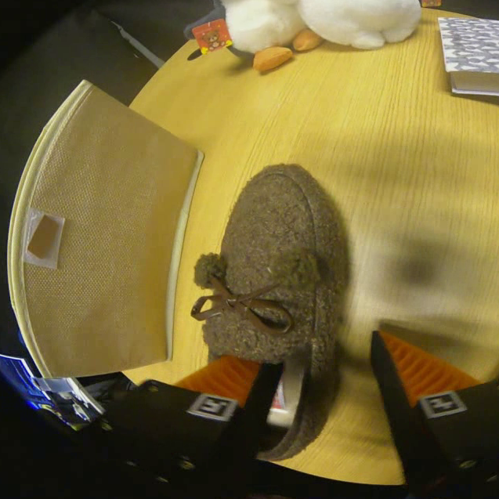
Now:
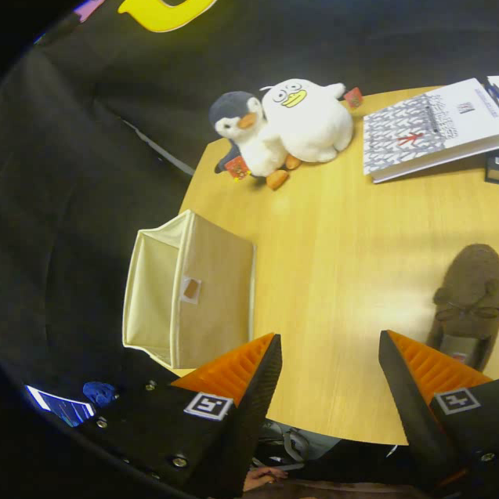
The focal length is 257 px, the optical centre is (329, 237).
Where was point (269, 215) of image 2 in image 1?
[241, 109]
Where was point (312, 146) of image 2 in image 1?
[350, 17]
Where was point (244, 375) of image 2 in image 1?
on the gripper
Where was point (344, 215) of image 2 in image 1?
[386, 128]
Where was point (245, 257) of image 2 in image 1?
[178, 173]
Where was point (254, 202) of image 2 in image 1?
[223, 90]
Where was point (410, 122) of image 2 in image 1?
out of view
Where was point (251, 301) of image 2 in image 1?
[173, 261]
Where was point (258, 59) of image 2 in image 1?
out of view
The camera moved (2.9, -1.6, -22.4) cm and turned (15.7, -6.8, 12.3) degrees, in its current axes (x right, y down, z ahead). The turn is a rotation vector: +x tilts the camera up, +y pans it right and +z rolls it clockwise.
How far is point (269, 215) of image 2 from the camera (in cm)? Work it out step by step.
In image 1: (241, 109)
Lens distortion: too large to triangulate
Depth by eye ≈ 51.3 cm
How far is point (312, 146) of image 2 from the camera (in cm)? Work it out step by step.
In image 1: (350, 17)
Lens distortion: too large to triangulate
Depth by eye ≈ 44.8 cm
